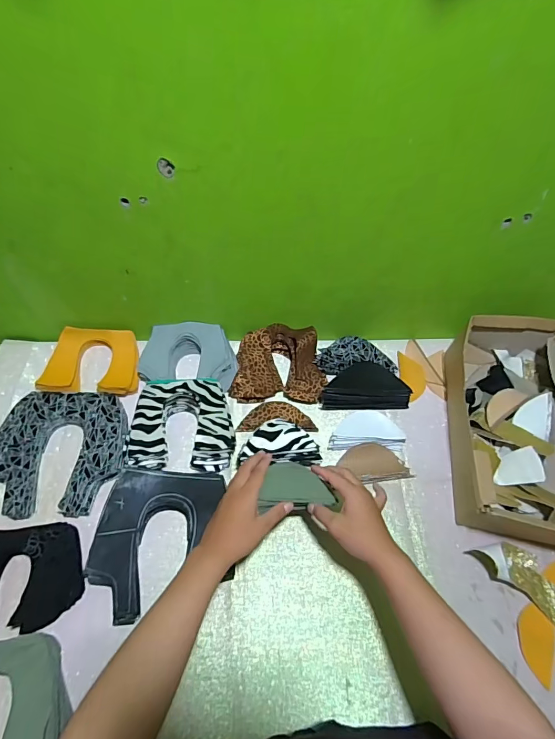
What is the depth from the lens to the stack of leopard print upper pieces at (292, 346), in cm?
71.2
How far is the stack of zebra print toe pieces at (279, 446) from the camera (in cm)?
62.0
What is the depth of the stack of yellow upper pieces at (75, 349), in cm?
70.5
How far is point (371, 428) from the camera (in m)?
0.655
